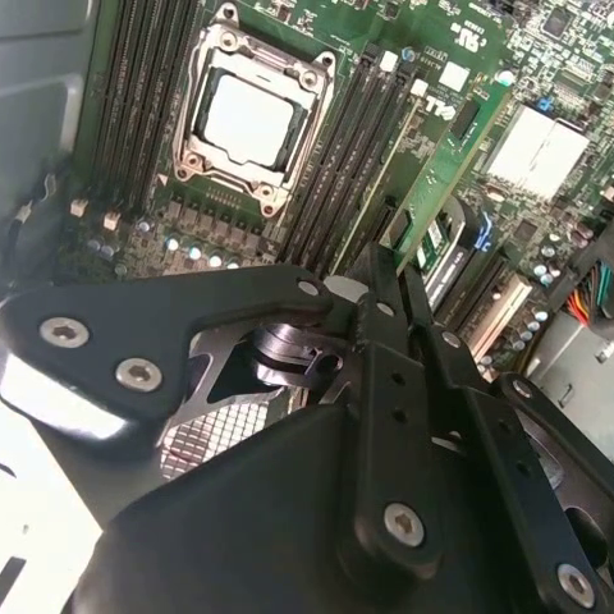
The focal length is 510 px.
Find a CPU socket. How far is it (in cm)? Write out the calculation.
Position in the image: (256, 101)
Endpoints: (218, 182), (275, 47)
Span in the image = sqrt((275 - 218)^2 + (182 - 47)^2) = 147 px
Physical span ≈ 8.3 cm
Depth = focal length * physical span / span in the image = 510 * 8.3 / 147 = 28.8 cm
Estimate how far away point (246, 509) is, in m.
0.066
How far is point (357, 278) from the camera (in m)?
0.154
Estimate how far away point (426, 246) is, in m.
0.280
